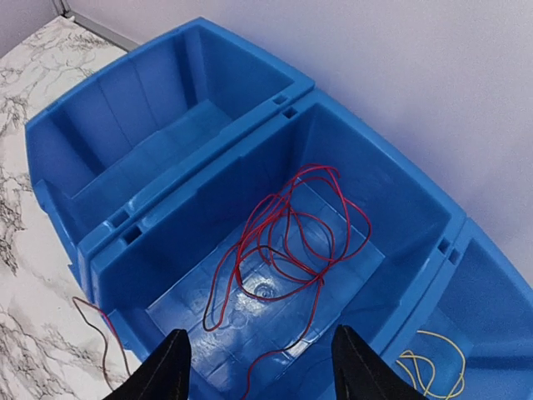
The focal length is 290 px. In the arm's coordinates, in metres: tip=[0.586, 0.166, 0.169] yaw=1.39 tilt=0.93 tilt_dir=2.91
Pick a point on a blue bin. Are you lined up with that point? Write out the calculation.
Blue bin: at (151, 275)
Spot straight below the gripper: (251, 338)
Gap right in the image ≈ -0.076 m
Gap up in the image ≈ 0.044 m
Image right, in the arm's axes = (cos(yaw), sin(yaw)) = (cos(1.39), sin(1.39)) = (0.180, 0.984)
Image up, in the arm's axes = (-sin(yaw), cos(yaw)) = (-0.984, 0.180)
Move = gap right × image right + gap up × image up = -0.076 × (0.180, 0.984) + 0.044 × (-0.984, 0.180) = (-0.057, -0.067) m
Target = tip + move = (0.586, 0.166) + (-0.057, -0.067) = (0.529, 0.099) m
Distance to move = √((-0.057)² + (-0.067)²) = 0.088 m
Lined up (within 0.02 m)? 0.088 ≥ 0.02, so no
